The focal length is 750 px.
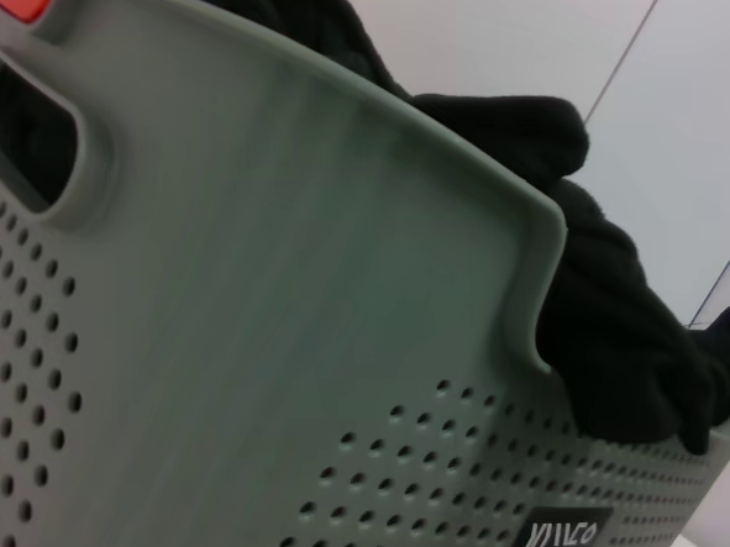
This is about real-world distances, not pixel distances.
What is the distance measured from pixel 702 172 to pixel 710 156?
0.019 meters

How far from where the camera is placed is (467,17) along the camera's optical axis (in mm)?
551

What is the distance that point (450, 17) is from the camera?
546mm

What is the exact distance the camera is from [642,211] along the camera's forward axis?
2.563ft

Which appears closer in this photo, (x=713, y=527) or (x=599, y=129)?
(x=599, y=129)

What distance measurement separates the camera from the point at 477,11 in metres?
0.553

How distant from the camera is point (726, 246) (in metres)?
0.921

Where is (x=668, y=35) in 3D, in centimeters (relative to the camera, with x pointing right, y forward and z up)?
(26.4, 66.2, 20.7)

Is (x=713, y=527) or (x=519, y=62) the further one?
(x=713, y=527)

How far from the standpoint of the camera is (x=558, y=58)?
0.595m

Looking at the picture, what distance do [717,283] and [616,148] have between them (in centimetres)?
33.9

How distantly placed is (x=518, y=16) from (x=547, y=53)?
41mm

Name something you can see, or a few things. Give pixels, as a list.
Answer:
- box wall (292, 294)

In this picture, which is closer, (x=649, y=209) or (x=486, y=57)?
(x=486, y=57)

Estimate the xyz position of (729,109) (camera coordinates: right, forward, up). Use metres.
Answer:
(0.379, 0.792, 0.171)

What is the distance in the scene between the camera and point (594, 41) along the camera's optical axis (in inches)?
23.66

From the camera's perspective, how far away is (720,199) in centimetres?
86.7

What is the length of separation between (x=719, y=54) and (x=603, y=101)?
0.176 metres
